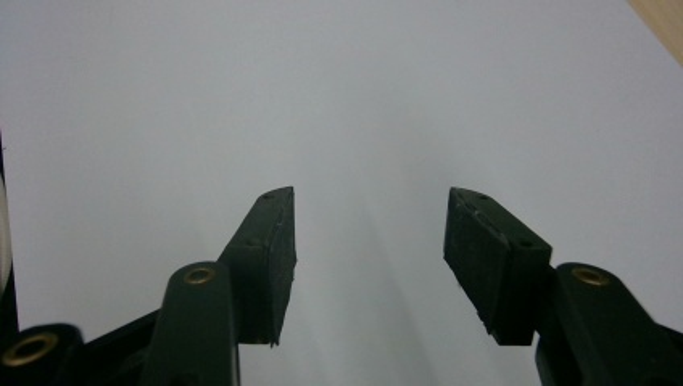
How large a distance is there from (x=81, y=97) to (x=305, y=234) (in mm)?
186

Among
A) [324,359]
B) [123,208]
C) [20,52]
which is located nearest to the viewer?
[324,359]

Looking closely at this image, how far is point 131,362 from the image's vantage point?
0.206 feet

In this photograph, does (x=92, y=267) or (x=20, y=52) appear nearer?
(x=92, y=267)

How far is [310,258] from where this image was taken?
0.710ft

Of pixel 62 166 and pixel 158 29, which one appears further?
pixel 158 29

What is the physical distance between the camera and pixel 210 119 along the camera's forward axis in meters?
0.243

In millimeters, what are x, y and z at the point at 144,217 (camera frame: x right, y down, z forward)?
(-123, 16, 219)

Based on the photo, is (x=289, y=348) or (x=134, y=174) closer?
(x=289, y=348)

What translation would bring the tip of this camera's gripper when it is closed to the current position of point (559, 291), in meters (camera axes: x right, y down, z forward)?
(0.032, 0.012, -0.047)

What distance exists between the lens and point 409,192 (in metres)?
0.234

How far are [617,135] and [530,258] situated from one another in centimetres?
25.8

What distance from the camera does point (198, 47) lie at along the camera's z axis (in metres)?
0.263

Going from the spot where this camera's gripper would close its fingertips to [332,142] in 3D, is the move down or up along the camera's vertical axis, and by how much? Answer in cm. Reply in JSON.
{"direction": "up", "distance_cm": 4.1}

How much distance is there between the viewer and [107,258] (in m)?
0.209

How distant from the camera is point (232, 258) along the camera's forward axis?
0.071m

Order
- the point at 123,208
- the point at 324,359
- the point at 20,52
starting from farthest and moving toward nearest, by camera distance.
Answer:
the point at 20,52 > the point at 123,208 > the point at 324,359

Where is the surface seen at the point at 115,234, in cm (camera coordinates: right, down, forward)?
(-13.9, 2.6, 21.4)

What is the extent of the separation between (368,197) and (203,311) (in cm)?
17.8

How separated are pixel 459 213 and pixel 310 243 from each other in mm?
140

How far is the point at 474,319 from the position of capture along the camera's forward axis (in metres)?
0.209

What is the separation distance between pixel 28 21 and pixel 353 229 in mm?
288

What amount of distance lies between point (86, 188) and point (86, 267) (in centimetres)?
5.1

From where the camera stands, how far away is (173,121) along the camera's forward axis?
24.1 cm

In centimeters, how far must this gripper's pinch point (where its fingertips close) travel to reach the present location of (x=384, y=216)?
11.7

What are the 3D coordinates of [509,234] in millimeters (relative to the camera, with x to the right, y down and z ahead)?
(36, 9, 75)

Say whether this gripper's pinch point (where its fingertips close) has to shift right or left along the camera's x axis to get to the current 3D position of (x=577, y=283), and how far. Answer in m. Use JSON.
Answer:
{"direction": "right", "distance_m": 0.035}
